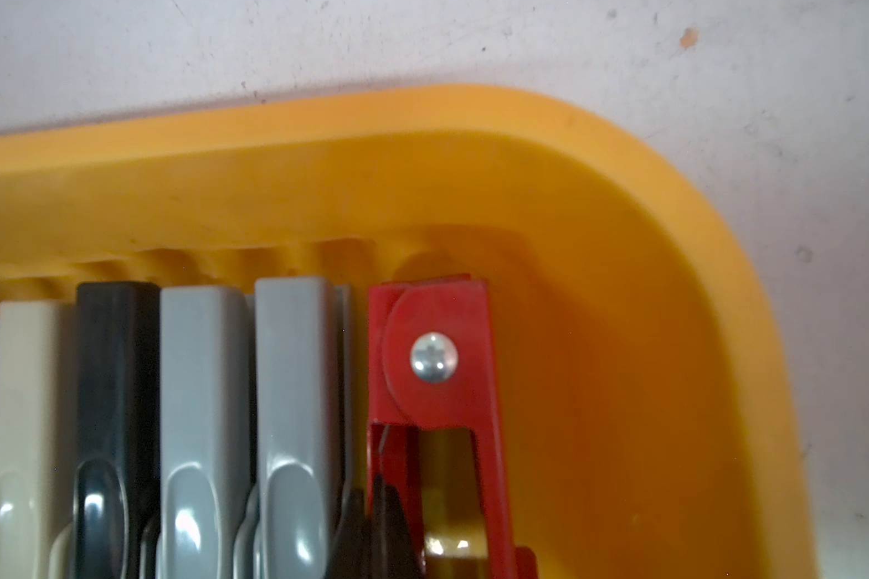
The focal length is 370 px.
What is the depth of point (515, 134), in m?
0.066
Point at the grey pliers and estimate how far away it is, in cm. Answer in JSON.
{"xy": [294, 396], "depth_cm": 11.0}
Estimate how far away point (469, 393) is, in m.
0.093
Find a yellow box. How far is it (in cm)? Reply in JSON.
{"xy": [381, 133], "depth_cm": 7.0}
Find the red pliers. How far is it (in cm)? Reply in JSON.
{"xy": [438, 367], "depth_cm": 9.3}
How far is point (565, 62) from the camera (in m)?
0.141
